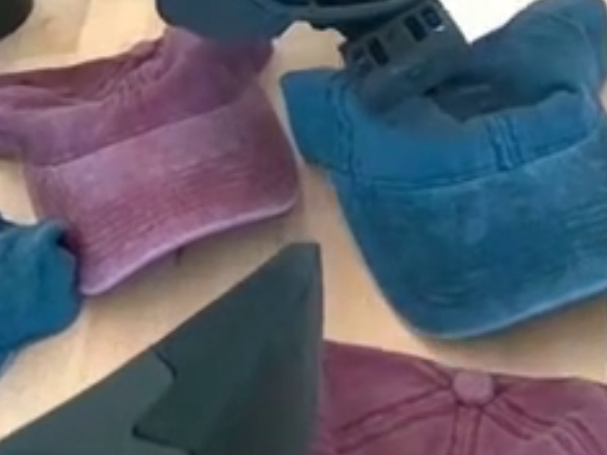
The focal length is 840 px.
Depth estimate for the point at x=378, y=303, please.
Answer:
42.1 cm from the camera.
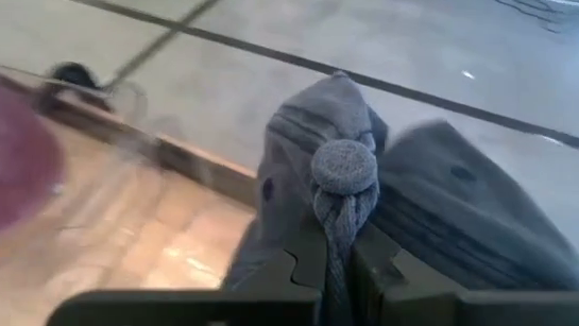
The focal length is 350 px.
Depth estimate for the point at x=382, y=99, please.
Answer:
170.6 cm from the camera.
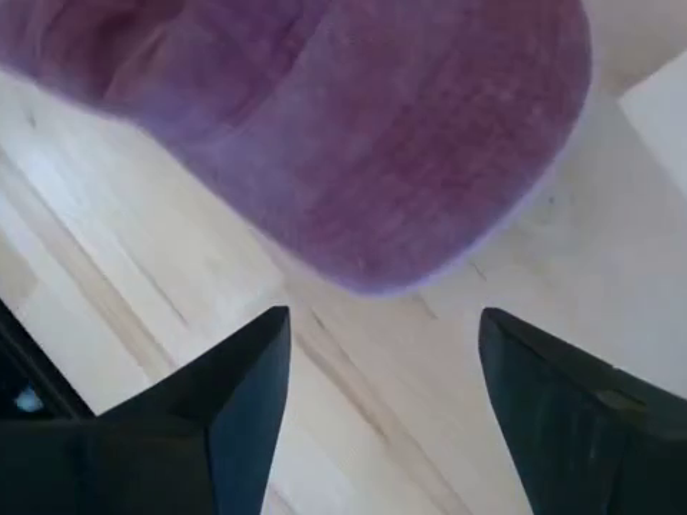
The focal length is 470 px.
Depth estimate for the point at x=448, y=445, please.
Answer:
21.4 cm from the camera.
